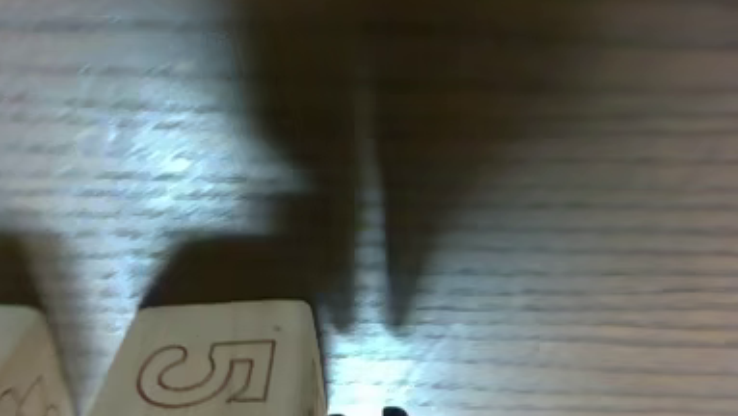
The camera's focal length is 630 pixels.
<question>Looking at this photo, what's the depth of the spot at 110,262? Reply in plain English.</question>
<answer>Close to 9.7 cm.</answer>
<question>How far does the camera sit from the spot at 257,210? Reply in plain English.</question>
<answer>Roughly 9.3 cm from the viewpoint.</answer>
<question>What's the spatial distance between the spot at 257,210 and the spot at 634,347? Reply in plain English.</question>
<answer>roughly 6.8 cm</answer>
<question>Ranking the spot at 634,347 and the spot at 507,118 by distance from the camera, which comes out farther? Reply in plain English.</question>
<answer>The spot at 634,347 sits farther back.</answer>
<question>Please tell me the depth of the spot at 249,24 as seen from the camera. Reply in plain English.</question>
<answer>Close to 8.0 cm.</answer>
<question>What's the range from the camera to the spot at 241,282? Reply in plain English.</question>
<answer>9.9 cm or so.</answer>
